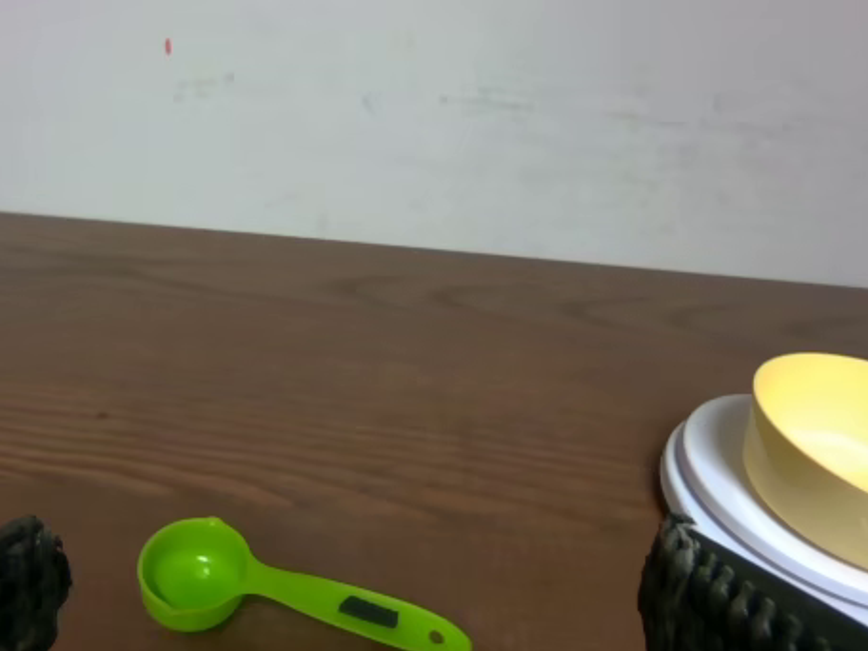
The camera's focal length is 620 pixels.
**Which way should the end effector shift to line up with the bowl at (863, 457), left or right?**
right

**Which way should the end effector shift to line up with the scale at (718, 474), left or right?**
right

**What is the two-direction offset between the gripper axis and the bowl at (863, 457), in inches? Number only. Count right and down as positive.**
[10.2, 4.7]

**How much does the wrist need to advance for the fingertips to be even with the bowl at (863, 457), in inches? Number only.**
7.4

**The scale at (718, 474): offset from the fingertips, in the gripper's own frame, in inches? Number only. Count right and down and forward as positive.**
[7.0, 4.8, 6.9]

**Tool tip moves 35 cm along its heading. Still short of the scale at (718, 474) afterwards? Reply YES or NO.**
NO.

